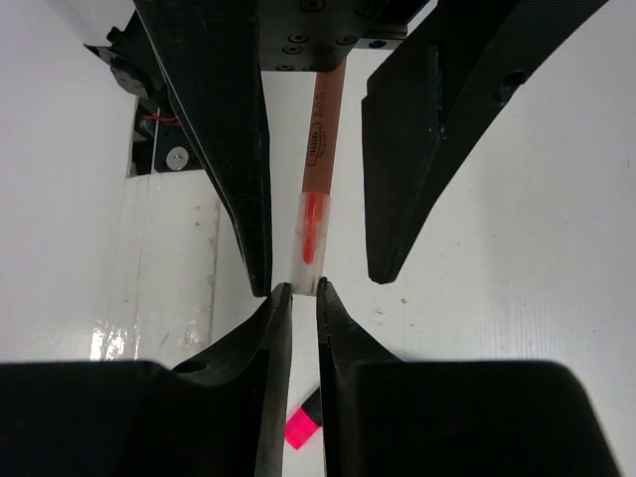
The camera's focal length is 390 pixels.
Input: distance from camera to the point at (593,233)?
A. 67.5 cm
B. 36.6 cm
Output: B. 36.6 cm
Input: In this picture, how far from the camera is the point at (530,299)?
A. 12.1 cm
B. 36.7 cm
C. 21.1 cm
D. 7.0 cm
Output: B. 36.7 cm
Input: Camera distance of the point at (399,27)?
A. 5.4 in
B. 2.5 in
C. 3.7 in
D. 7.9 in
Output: A. 5.4 in
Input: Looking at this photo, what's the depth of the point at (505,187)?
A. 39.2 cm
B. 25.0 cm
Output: A. 39.2 cm
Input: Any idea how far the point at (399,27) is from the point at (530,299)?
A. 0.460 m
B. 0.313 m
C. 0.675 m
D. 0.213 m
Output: B. 0.313 m
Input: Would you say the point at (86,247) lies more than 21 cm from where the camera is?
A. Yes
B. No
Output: A. Yes
